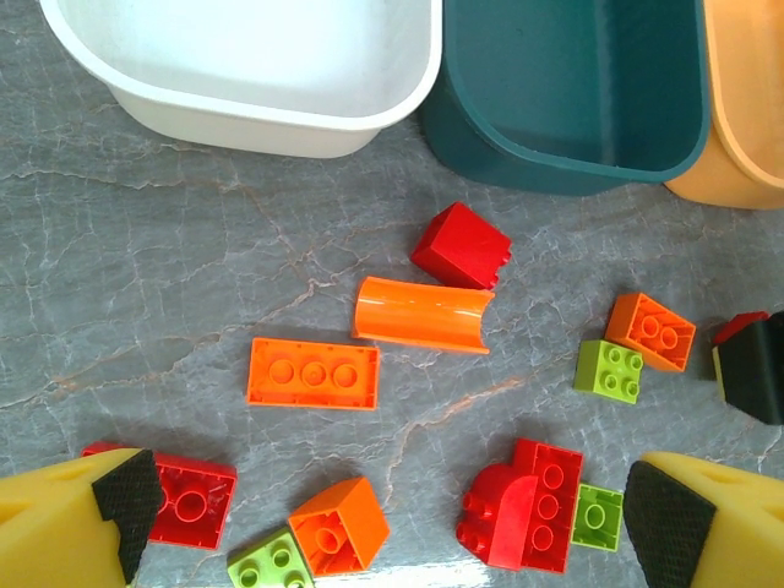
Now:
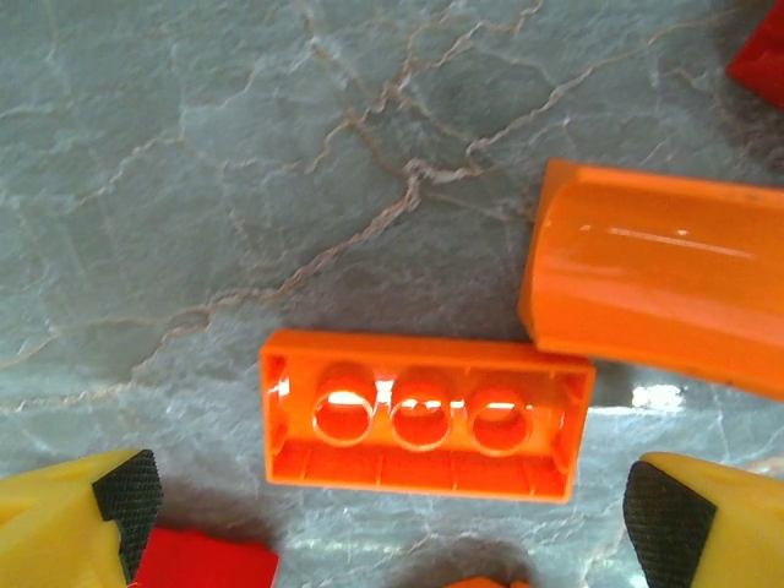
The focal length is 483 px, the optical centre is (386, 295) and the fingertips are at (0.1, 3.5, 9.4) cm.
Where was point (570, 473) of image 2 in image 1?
[375, 396]
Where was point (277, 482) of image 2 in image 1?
[251, 403]
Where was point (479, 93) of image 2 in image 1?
[334, 258]
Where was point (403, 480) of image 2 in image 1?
[306, 406]
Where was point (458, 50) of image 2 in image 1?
[328, 245]
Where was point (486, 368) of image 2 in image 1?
[340, 350]
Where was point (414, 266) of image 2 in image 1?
[310, 317]
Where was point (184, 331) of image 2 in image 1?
[206, 343]
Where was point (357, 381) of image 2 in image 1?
[288, 359]
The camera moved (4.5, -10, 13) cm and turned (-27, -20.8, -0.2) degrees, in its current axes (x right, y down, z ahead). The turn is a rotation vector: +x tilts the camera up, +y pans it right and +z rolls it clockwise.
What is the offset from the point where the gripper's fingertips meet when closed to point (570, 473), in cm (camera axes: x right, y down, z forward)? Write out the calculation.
Match in image 1: (375, 396)
Lens distortion: small
With the camera's turn undone = (375, 396) rotated by (27, 20.8, 0.2) degrees = (562, 160)
Shift in y = 160 - 473 = -313 px
Pixels from centre = 160 - 295 = -135 px
Depth = (focal length * move down - pixels from centre * move ahead) / shift = (483 * (-10) - (-135) * 13) / (-313) = (-4830 - (-1755)) / (-313) = -3075 / (-313) = 9.8 cm
Right of the camera = (x - centre x) * depth / focal length = (570 - 386) * 9.8 / 483 = 3.7 cm
Down from the camera = (y - centre y) * depth / focal length = (473 - 295) * 9.8 / 483 = 3.6 cm
Offset = (right, down, depth) - fingertips = (3.7, 3.6, 9.8) - (0.1, 3.5, 9.4) = (3.6, 0.1, 0.4) cm
Between the fingers? maybe
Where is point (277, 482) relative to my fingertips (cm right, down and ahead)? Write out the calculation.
Match in image 1: (251, 403)
Lens distortion: small
With the camera's turn undone = (251, 403) rotated by (27, 20.8, 0.2) degrees = (433, 168)
Shift in y = 168 - 482 = -314 px
Pixels from centre = 168 - 295 = -127 px
Depth = (focal length * move down - pixels from centre * move ahead) / shift = (483 * (-10) - (-127) * 13) / (-314) = (-4830 - (-1651)) / (-314) = -3179 / (-314) = 10.1 cm
Right of the camera = (x - centre x) * depth / focal length = (277 - 386) * 10.1 / 483 = -2.3 cm
Down from the camera = (y - centre y) * depth / focal length = (482 - 295) * 10.1 / 483 = 3.9 cm
Offset = (right, down, depth) - fingertips = (-2.3, 3.9, 10.1) - (0.1, 3.5, 9.4) = (-2.4, 0.4, 0.7) cm
Between the fingers? maybe
